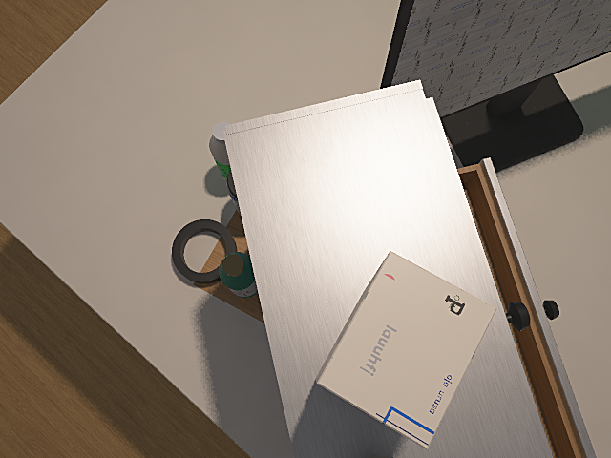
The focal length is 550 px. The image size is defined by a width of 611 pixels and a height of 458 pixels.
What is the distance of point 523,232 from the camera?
0.921 m

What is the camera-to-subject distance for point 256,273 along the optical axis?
0.489 m

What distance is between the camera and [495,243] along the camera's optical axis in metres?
0.788

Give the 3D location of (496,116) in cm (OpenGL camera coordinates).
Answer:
(33.2, 19.5, -96.3)

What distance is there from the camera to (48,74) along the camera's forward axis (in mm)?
1009

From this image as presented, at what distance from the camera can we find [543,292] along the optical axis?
0.896 m

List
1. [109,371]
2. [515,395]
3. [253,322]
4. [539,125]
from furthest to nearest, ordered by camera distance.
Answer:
[109,371]
[539,125]
[253,322]
[515,395]

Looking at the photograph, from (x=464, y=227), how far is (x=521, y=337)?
1.166 feet

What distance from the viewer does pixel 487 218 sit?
2.616ft

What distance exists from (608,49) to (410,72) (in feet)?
1.310

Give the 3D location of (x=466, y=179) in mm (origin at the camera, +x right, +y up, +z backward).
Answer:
(242, 74, -832)

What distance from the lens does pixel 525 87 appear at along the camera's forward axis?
87.9cm

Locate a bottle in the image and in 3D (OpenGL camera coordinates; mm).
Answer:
[238, 274], at (-95, -64, -762)

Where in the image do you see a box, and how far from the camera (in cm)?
[406, 348], 30.1 cm

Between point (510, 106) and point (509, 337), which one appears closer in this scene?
point (509, 337)

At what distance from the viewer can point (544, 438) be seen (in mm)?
463

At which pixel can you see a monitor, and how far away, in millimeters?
(511, 57), 715 millimeters

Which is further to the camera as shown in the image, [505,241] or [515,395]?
[505,241]

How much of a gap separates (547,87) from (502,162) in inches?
6.56

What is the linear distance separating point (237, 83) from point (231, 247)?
0.315 metres
